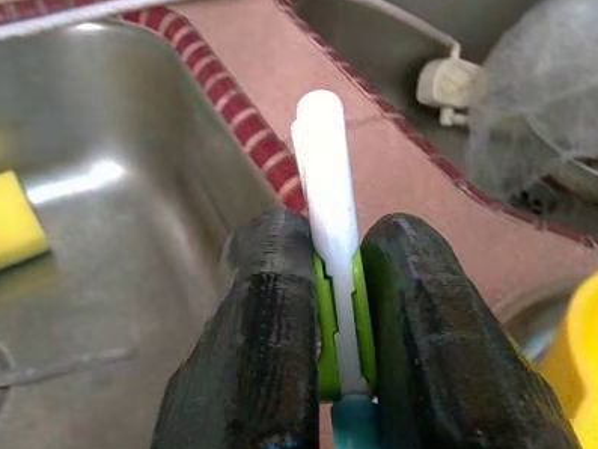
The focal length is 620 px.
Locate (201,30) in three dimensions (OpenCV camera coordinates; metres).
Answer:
(-0.064, -0.126, 0.386)

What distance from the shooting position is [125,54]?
41.0 centimetres

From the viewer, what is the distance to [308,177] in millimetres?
91

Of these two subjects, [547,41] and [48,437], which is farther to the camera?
[547,41]

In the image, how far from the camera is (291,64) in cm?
36.5

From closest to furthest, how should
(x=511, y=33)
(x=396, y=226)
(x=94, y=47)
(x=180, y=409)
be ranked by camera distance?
1. (x=180, y=409)
2. (x=396, y=226)
3. (x=94, y=47)
4. (x=511, y=33)

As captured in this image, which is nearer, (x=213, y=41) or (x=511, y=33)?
(x=213, y=41)

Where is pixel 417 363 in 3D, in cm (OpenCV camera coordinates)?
(1.3, 1.5, 6.5)

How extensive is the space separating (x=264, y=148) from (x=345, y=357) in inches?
9.15

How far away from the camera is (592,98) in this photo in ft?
1.663

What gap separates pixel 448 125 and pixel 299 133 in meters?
0.522

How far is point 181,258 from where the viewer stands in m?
0.446

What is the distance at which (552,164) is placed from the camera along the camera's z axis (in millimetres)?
491

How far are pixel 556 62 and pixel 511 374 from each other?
526 millimetres

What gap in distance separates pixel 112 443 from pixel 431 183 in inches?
9.48

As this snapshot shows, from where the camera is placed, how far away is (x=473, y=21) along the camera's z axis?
58.4 centimetres

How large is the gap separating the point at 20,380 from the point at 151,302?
9.6 centimetres

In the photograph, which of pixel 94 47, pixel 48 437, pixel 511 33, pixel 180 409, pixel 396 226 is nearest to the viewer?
pixel 180 409

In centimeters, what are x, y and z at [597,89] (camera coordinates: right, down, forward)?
(25.2, -11.4, 50.5)

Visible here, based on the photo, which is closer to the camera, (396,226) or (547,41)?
(396,226)

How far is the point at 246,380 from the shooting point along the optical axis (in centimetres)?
6.2

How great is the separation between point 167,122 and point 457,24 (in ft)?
1.026

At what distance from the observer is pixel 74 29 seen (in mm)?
396
